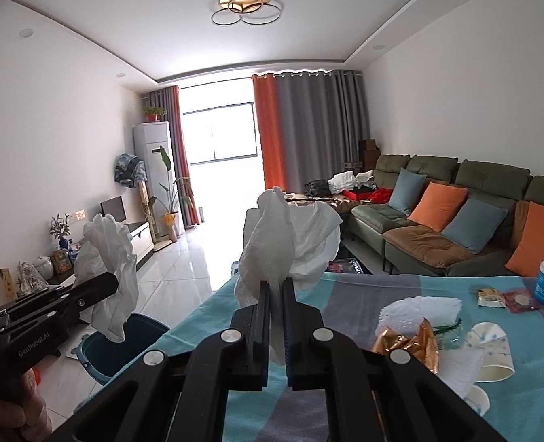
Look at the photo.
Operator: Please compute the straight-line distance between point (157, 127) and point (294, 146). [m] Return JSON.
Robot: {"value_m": 2.157}
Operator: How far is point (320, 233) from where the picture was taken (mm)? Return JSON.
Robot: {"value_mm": 136}
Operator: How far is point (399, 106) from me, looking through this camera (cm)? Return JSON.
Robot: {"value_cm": 280.9}
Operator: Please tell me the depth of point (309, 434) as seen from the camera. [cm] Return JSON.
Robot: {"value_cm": 18.2}
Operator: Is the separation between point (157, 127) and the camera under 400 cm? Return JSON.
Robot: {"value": true}
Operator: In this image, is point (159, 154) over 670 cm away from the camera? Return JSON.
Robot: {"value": false}
